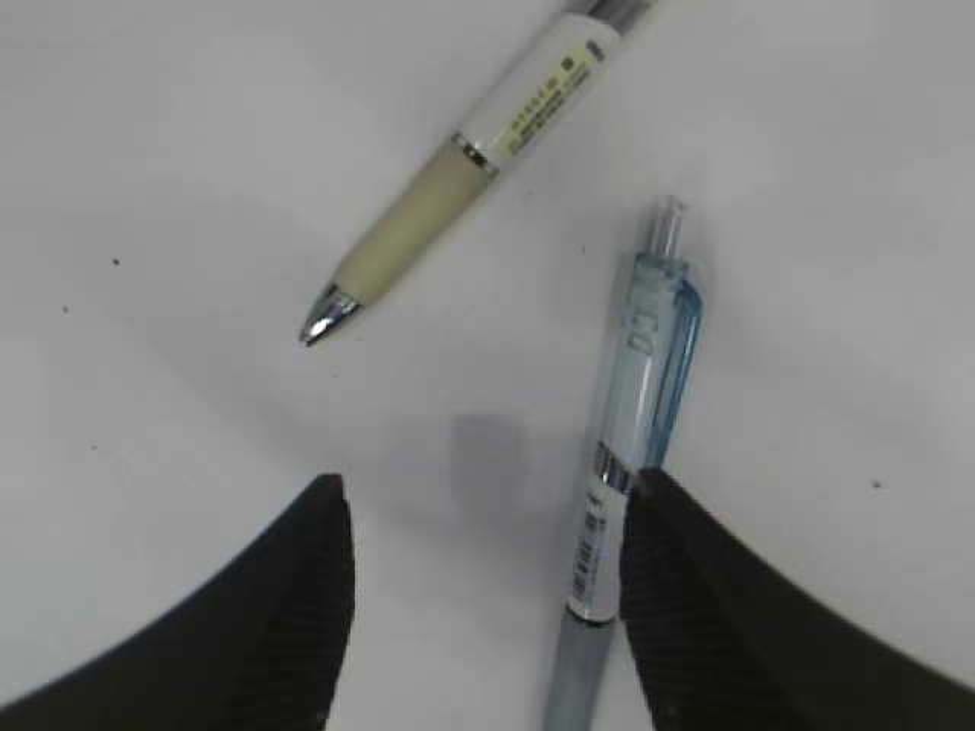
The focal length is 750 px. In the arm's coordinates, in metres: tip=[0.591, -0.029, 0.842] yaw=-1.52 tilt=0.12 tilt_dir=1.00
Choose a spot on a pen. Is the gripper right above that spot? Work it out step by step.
Pen: at (556, 72)
Spot straight below the gripper: (500, 374)
Offset right in the picture ≈ 0.010 m
Offset up in the picture ≈ 0.064 m
Picture right, in the arm's axes = (cos(yaw), sin(yaw)) = (cos(-1.52), sin(-1.52)) = (0.051, -0.999)
Picture up, in the arm's axes = (-sin(yaw), cos(yaw)) = (0.999, 0.051)
Move = offset right · picture right + offset up · picture up = 0.010 · (0.051, -0.999) + 0.064 · (0.999, 0.051) = (0.064, -0.007) m
New position = tip + move = (0.591, -0.029) + (0.064, -0.007) = (0.655, -0.036) m
Length of the move = √(0.064² + (-0.007)²) = 0.064 m
Lined up (within 0.02 m)? 0.064 ≥ 0.02, so no
